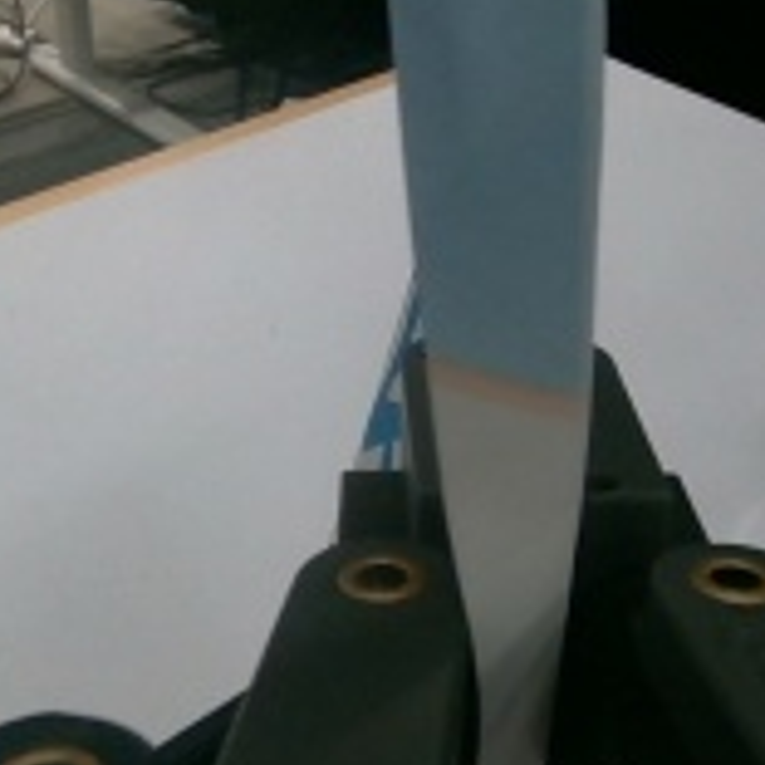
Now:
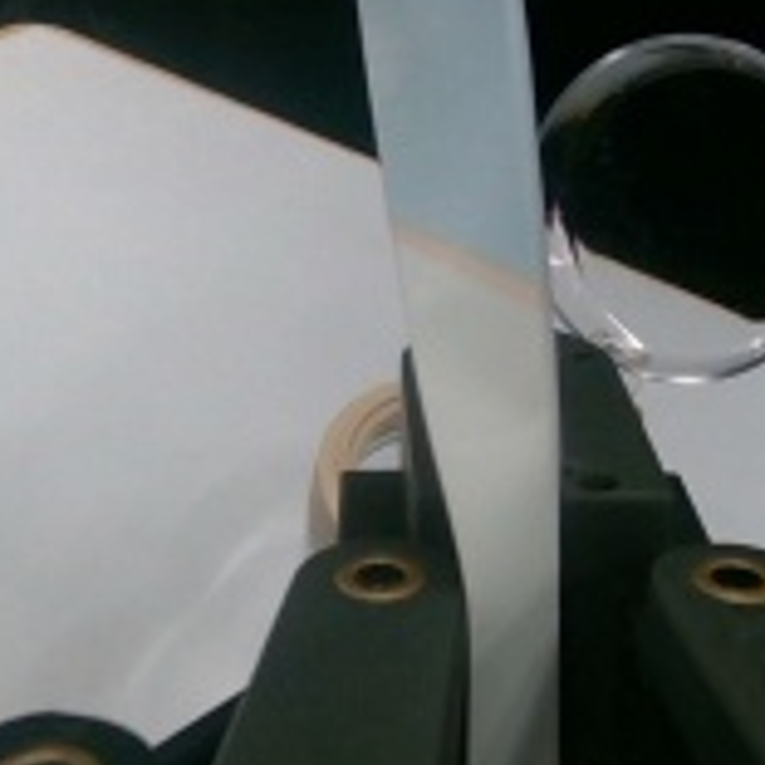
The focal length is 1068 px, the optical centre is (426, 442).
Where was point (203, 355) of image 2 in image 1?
[739, 309]
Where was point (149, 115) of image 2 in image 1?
[653, 111]
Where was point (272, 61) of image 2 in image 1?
hidden
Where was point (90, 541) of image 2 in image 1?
[679, 440]
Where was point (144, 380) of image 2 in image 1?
[696, 323]
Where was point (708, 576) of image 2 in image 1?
on the gripper
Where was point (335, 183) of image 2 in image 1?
out of view
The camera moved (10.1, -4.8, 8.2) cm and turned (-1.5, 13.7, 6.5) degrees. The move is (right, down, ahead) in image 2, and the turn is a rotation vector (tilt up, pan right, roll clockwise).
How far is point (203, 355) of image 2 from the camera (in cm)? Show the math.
In image 1: (739, 309)
Lens distortion: small
Corrected for the turn = (739, 309) rotated by (1.5, -13.7, -6.5) degrees = (459, 267)
Parallax in x = 459 - 203 = 256 px
Pixels from centre = 459 - 426 = 33 px
Depth = (focal length · move right - pixels from centre · move ahead) / parallax = (1068 · 10.1 - 33 · 8.2) / 256 = (10786.8 - 270.6) / 256 = 10516.2 / 256 = 41.1 cm
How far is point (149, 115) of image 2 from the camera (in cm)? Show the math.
In image 1: (653, 111)
Lens distortion: small
Corrected for the turn = (653, 111) rotated by (1.5, -13.7, -6.5) degrees = (356, 77)
Parallax in x = 356 - 149 = 207 px
Pixels from centre = 356 - 426 = -70 px
Depth = (focal length · move right - pixels from centre · move ahead) / parallax = (1068 · 10.1 - (-70) · 8.2) / 207 = (10786.8 - (-574)) / 207 = 11360.8 / 207 = 54.9 cm
